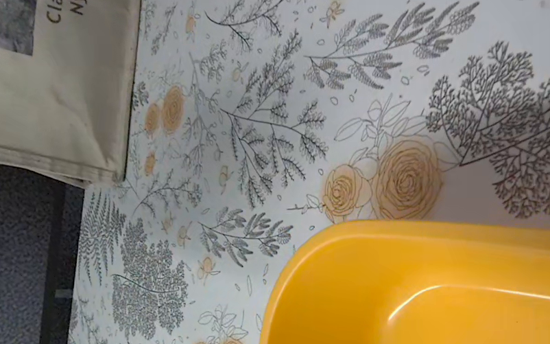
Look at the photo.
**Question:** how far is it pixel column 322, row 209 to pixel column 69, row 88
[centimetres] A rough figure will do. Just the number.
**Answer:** 32

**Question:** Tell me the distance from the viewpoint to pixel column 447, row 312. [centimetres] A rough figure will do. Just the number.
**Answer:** 18

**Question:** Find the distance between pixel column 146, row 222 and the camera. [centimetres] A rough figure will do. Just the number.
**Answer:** 43

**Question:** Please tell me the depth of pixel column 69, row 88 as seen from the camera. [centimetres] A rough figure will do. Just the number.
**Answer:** 48

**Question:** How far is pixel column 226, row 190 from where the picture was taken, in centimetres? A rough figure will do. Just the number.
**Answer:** 34

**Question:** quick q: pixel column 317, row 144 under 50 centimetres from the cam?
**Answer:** yes

